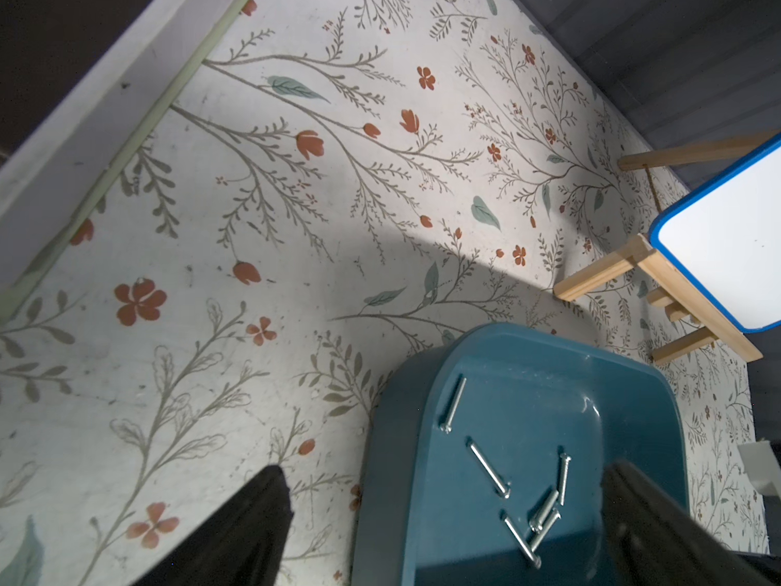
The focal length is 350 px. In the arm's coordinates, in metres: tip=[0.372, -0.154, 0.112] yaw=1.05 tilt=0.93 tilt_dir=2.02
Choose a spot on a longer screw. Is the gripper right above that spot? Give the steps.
Longer screw: at (564, 459)
Spot straight below the gripper: (324, 438)
Offset right in the image ≈ 0.180 m
Offset up in the image ≈ -0.028 m
Image right, in the arm's axes = (cos(yaw), sin(yaw)) = (cos(1.05), sin(1.05)) = (0.498, 0.867)
Image up, in the arm's axes = (-sin(yaw), cos(yaw)) = (-0.867, 0.498)
Move = offset right × image right + offset up × image up = 0.180 × (0.498, 0.867) + (-0.028) × (-0.867, 0.498) = (0.114, 0.142) m
New position = tip + move = (0.372, -0.154) + (0.114, 0.142) = (0.486, -0.012) m
Length of the move = √(0.114² + 0.142²) = 0.182 m
Lined up (within 0.02 m)? 0.182 ≥ 0.02, so no
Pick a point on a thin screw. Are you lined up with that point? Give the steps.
Thin screw: at (503, 487)
Spot straight below the gripper: (324, 438)
Offset right in the image ≈ 0.114 m
Offset up in the image ≈ -0.036 m
Image right, in the arm's axes = (cos(yaw), sin(yaw)) = (cos(1.05), sin(1.05)) = (0.498, 0.867)
Image up, in the arm's axes = (-sin(yaw), cos(yaw)) = (-0.867, 0.498)
Move = offset right × image right + offset up × image up = 0.114 × (0.498, 0.867) + (-0.036) × (-0.867, 0.498) = (0.088, 0.081) m
New position = tip + move = (0.372, -0.154) + (0.088, 0.081) = (0.460, -0.073) m
Length of the move = √(0.088² + 0.081²) = 0.120 m
Lined up (within 0.02 m)? 0.120 ≥ 0.02, so no
